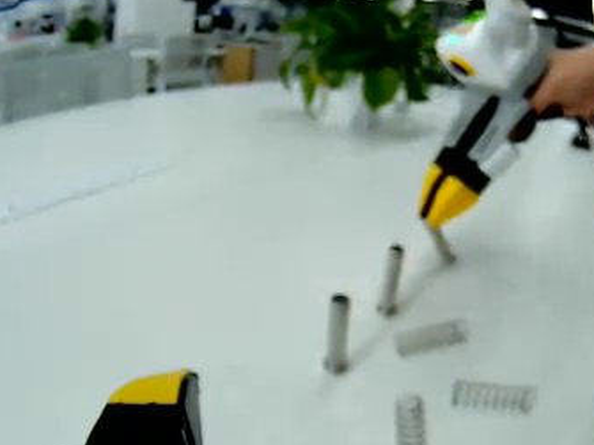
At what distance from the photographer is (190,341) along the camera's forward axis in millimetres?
251

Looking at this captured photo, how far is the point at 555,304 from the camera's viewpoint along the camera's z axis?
27.9cm

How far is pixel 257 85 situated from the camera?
1262mm

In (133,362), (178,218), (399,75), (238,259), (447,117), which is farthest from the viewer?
(447,117)

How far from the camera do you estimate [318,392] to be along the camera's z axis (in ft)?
0.710

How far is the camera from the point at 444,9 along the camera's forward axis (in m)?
4.483

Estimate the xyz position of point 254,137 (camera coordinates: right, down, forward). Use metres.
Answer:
(-0.083, -0.155, 0.688)

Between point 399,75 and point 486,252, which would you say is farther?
point 399,75

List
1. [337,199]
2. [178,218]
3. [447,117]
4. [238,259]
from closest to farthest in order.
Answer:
[238,259], [178,218], [337,199], [447,117]

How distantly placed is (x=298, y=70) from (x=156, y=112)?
0.362 meters

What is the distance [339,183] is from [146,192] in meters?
0.262

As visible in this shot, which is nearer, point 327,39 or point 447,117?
point 327,39

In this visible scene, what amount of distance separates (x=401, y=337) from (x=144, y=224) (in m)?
0.285

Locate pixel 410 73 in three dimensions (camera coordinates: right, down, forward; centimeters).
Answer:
(22.8, -31.5, 72.2)

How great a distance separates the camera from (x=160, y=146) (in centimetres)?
61.9

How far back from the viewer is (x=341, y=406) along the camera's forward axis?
0.206 metres

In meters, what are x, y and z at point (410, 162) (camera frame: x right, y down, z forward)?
(0.192, -0.103, 0.615)

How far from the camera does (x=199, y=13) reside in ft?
16.442

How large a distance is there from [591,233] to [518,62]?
32.3cm

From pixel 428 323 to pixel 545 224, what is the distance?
0.288 metres

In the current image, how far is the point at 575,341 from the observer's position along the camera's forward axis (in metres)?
0.234

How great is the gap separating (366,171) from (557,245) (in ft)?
0.989

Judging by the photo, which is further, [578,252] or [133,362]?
[578,252]
